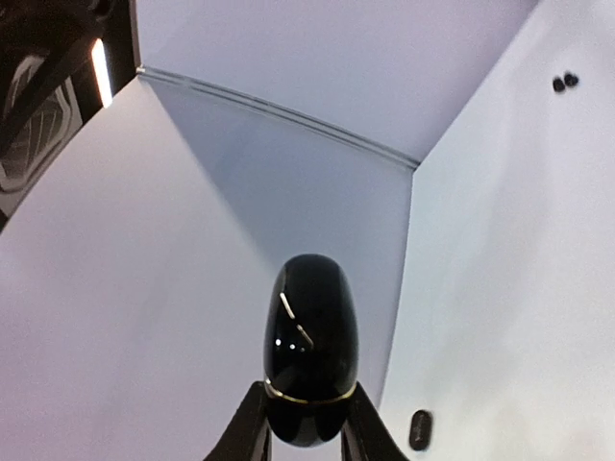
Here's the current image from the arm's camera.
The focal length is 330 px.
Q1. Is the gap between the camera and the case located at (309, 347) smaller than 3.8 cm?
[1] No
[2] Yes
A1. [1] No

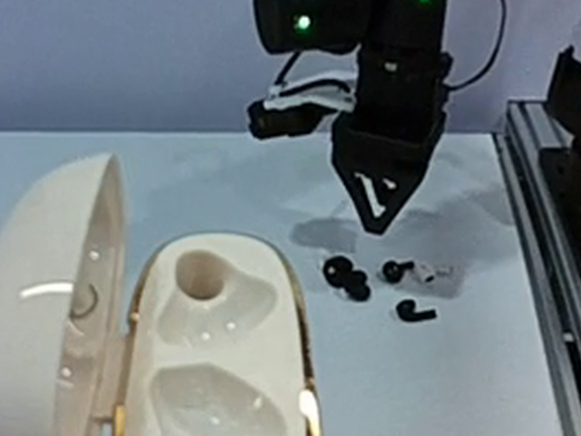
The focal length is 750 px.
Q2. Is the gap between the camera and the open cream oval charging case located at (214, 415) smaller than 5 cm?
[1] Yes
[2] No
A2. [2] No

